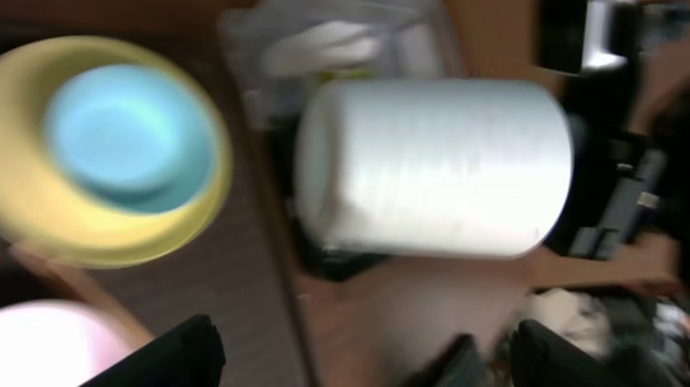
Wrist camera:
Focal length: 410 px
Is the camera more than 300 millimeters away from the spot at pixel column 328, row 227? no
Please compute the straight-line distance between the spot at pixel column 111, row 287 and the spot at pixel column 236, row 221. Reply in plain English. roughly 125 millimeters
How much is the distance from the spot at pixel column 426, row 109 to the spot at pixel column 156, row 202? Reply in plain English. approx 284 millimeters
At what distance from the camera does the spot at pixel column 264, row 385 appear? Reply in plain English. 407 millimeters or so.
